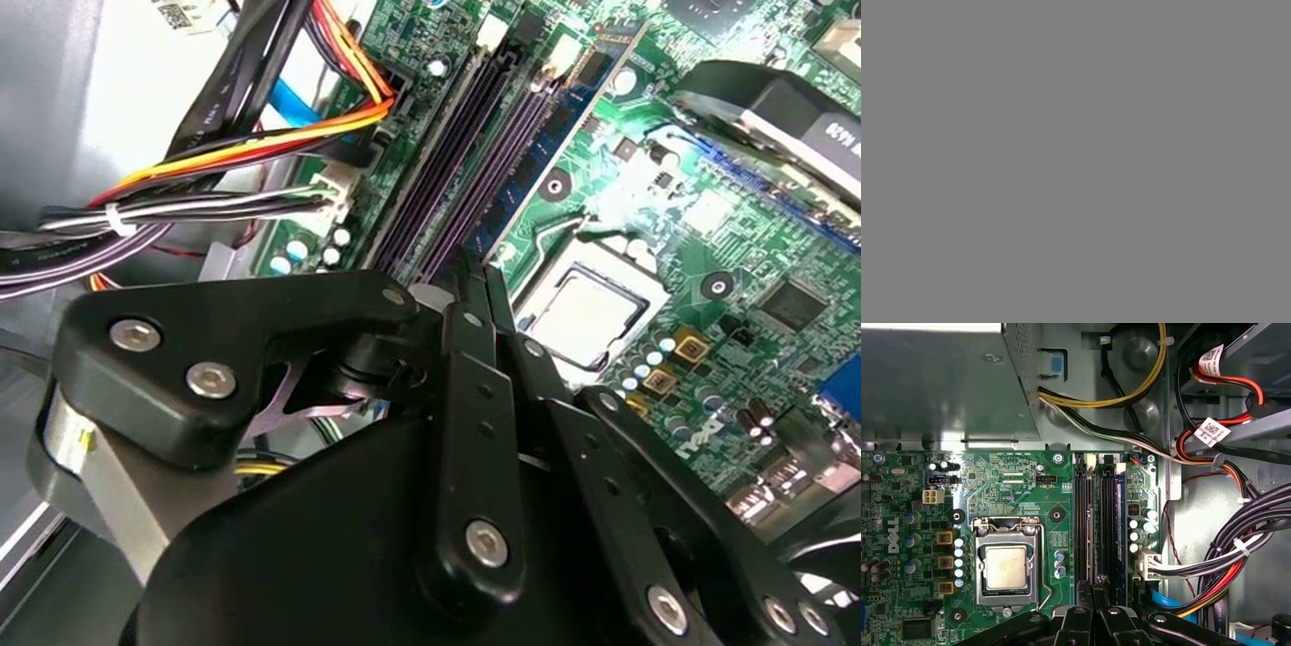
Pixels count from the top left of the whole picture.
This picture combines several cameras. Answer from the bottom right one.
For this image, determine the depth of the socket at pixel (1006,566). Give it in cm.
19.6 centimetres
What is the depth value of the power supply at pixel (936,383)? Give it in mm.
94 millimetres
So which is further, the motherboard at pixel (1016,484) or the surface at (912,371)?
the motherboard at pixel (1016,484)
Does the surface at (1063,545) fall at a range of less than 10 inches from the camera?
yes
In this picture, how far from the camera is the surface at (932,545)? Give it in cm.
19.8 centimetres
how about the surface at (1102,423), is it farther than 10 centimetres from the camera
yes
